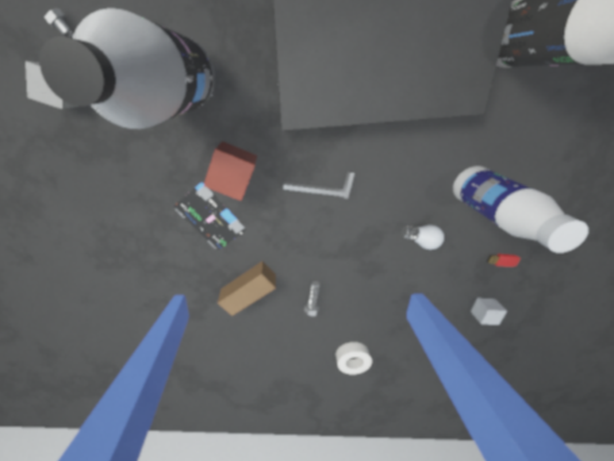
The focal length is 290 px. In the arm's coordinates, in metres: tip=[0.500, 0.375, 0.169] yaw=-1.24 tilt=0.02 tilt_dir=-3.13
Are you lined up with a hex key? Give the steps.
Hex key: at (323, 189)
Spot straight below the gripper: (284, 160)
Gap right in the picture ≈ 0.048 m
Gap up in the picture ≈ -0.035 m
Picture right, in the arm's axes = (cos(yaw), sin(yaw)) = (cos(-1.24), sin(-1.24)) = (0.325, -0.946)
Picture up, in the arm's axes = (-sin(yaw), cos(yaw)) = (0.946, 0.325)
Move = gap right × picture right + gap up × picture up = 0.048 × (0.325, -0.946) + (-0.035) × (0.946, 0.325) = (-0.018, -0.057) m
New position = tip + move = (0.500, 0.375) + (-0.018, -0.057) = (0.482, 0.318) m
Distance to move = √((-0.018)² + (-0.057)²) = 0.060 m
Lined up (within 0.02 m)? 0.060 ≥ 0.02, so no
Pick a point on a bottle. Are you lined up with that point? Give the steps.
Bottle: at (129, 70)
Spot straight below the gripper: (284, 160)
Gap right in the picture ≈ -0.093 m
Gap up in the picture ≈ 0.093 m
Picture right, in the arm's axes = (cos(yaw), sin(yaw)) = (cos(-1.24), sin(-1.24)) = (0.325, -0.946)
Picture up, in the arm's axes = (-sin(yaw), cos(yaw)) = (0.946, 0.325)
Move = gap right × picture right + gap up × picture up = -0.093 × (0.325, -0.946) + 0.093 × (0.946, 0.325) = (0.058, 0.118) m
New position = tip + move = (0.500, 0.375) + (0.058, 0.118) = (0.558, 0.493) m
Distance to move = √(0.058² + 0.118²) = 0.131 m
Lined up (within 0.02 m)? 0.131 ≥ 0.02, so no
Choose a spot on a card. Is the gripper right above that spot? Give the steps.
Card: at (208, 216)
Spot straight below the gripper: (284, 160)
Gap right in the picture ≈ -0.100 m
Gap up in the picture ≈ -0.075 m
Picture right, in the arm's axes = (cos(yaw), sin(yaw)) = (cos(-1.24), sin(-1.24)) = (0.325, -0.946)
Picture up, in the arm's axes = (-sin(yaw), cos(yaw)) = (0.946, 0.325)
Move = gap right × picture right + gap up × picture up = -0.100 × (0.325, -0.946) + (-0.075) × (0.946, 0.325) = (-0.103, 0.070) m
New position = tip + move = (0.500, 0.375) + (-0.103, 0.070) = (0.397, 0.445) m
Distance to move = √((-0.103)² + 0.070²) = 0.125 m
Lined up (within 0.02 m)? 0.125 ≥ 0.02, so no
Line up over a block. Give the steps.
Block: at (248, 288)
Spot straight below the gripper: (284, 160)
Gap right in the picture ≈ -0.049 m
Gap up in the picture ≈ -0.168 m
Picture right, in the arm's axes = (cos(yaw), sin(yaw)) = (cos(-1.24), sin(-1.24)) = (0.325, -0.946)
Picture up, in the arm's axes = (-sin(yaw), cos(yaw)) = (0.946, 0.325)
Move = gap right × picture right + gap up × picture up = -0.049 × (0.325, -0.946) + (-0.168) × (0.946, 0.325) = (-0.175, -0.008) m
New position = tip + move = (0.500, 0.375) + (-0.175, -0.008) = (0.325, 0.367) m
Distance to move = √((-0.175)² + (-0.008)²) = 0.175 m
Lined up to begin with (within 0.02 m)? 0.175 ≥ 0.02, so no
